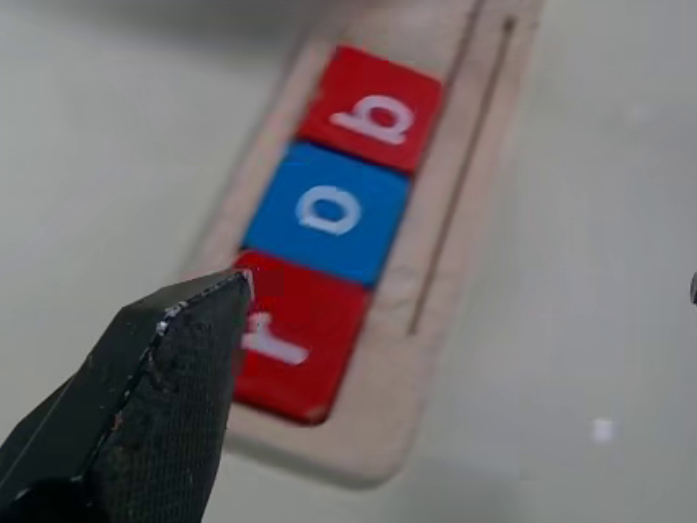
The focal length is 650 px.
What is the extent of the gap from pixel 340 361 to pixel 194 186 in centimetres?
5.9

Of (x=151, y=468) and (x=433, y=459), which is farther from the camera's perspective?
(x=433, y=459)

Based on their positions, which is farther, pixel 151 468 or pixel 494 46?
pixel 494 46

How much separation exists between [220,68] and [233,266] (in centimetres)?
6.4

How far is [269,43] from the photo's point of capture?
0.606 ft

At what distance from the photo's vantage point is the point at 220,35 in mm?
185

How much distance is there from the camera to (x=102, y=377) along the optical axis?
0.230 feet

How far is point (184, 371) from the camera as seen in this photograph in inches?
3.16

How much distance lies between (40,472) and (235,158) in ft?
0.384

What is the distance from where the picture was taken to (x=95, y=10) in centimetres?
18.5

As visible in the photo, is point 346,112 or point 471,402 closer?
point 471,402

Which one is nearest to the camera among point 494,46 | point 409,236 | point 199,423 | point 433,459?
point 199,423

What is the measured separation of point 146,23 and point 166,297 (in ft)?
0.411

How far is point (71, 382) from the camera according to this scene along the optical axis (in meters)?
0.071

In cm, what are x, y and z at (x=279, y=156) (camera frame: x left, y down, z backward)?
(1.7, -2.7, -16.5)

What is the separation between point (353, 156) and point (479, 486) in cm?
8.4

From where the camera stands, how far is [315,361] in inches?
5.55

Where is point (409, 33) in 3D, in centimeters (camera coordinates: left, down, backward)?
(-1.7, -6.6, -18.4)

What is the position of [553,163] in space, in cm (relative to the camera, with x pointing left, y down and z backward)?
(-5.6, -2.7, -17.1)

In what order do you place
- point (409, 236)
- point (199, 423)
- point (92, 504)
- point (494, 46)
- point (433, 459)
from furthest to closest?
point (494, 46) → point (409, 236) → point (433, 459) → point (199, 423) → point (92, 504)

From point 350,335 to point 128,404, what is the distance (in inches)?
3.16

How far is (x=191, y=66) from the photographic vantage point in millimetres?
180

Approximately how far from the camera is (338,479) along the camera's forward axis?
13.5 cm
